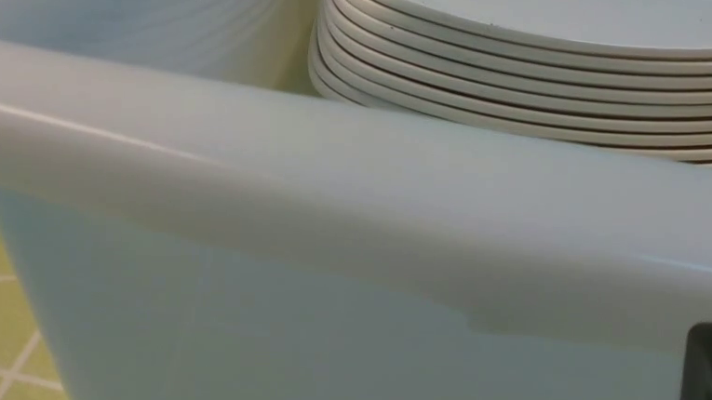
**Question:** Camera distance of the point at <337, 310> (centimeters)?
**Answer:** I'd estimate 17.5cm.

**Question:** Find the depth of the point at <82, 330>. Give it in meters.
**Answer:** 0.204m.

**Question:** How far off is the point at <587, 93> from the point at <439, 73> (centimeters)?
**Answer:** My estimate is 5.9cm.

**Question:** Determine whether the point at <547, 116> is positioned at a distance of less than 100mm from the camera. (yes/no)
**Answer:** no

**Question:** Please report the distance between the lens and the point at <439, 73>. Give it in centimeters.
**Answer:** Its depth is about 32.4cm.

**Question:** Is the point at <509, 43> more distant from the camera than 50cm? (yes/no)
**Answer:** no

